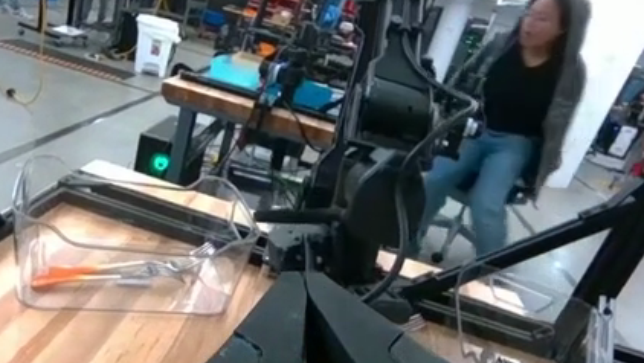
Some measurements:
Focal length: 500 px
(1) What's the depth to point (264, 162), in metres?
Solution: About 2.982 m.
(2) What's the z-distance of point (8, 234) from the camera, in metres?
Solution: 0.543 m, roughly.
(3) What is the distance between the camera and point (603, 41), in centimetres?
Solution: 486.8 cm.
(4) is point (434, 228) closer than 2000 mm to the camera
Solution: No.
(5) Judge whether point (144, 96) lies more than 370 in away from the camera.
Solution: No.
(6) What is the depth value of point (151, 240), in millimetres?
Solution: 654 mm, roughly.
